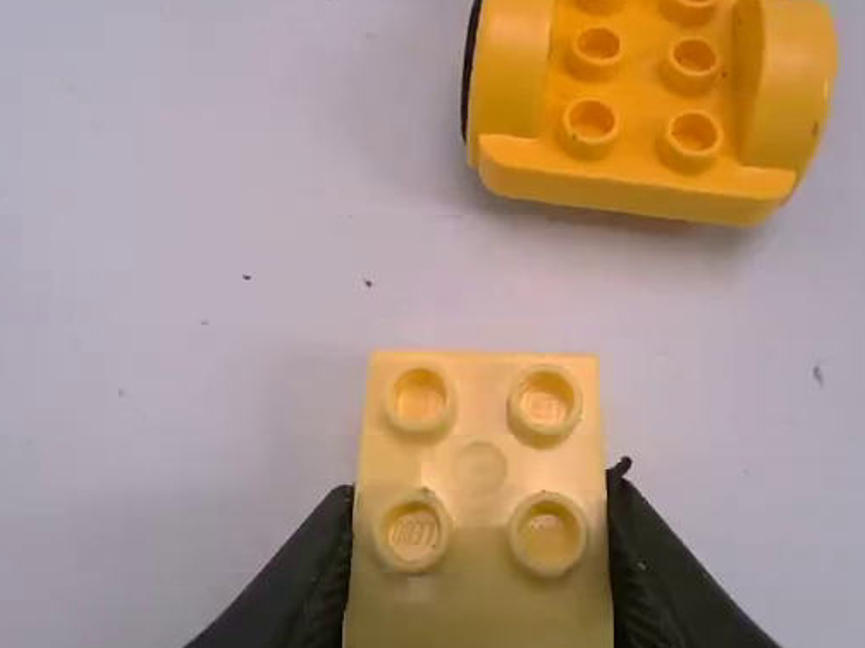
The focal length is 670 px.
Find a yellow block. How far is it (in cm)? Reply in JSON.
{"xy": [480, 554], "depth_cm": 8.3}
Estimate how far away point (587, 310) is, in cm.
11.8
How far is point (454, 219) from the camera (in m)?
0.13
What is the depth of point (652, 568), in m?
0.07
